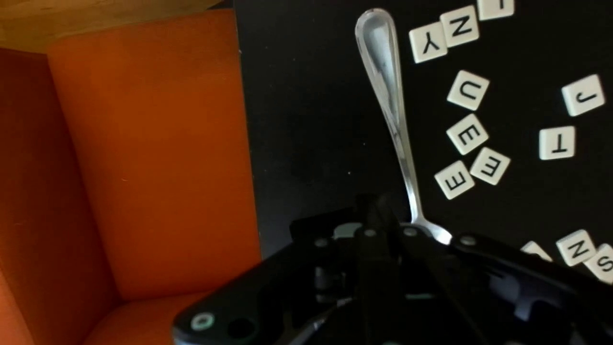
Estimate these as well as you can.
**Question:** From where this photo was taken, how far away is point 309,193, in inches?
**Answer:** Depth: 9.0 in.

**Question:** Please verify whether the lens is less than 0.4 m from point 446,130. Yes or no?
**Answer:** Yes.

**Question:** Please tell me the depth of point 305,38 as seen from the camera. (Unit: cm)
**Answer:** About 21.0 cm from the camera.

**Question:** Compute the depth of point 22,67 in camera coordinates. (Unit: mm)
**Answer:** Approximately 586 mm.

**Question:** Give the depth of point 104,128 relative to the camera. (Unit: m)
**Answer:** 0.649 m or so.

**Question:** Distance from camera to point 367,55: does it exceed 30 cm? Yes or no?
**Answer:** No.

